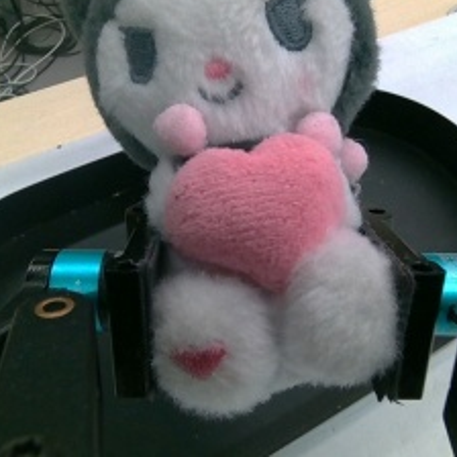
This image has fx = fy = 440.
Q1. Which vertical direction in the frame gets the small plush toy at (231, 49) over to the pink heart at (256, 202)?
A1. Down

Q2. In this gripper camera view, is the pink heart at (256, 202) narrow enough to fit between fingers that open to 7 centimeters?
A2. Yes

